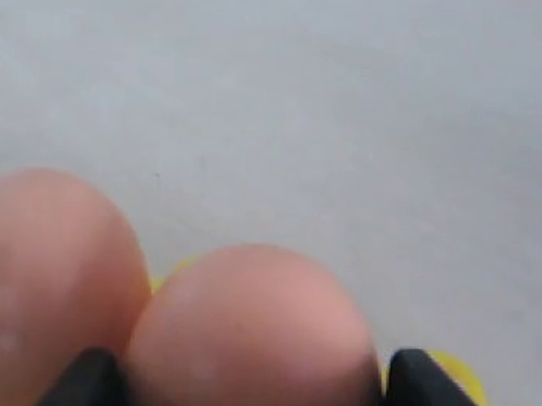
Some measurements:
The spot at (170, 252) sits 21.6 centimeters from the camera.
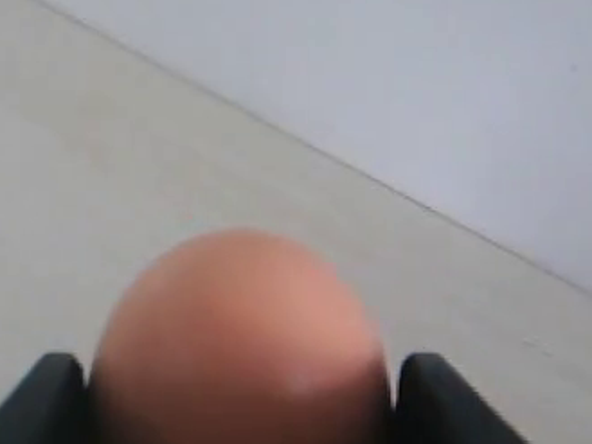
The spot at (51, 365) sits 11.2 centimeters from the camera.
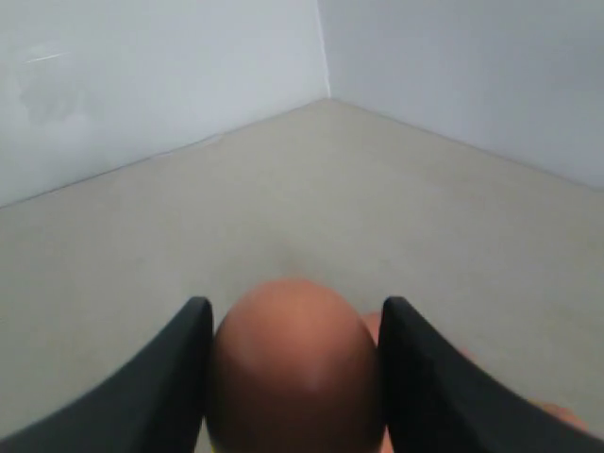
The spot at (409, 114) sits 66.3 centimeters from the camera.
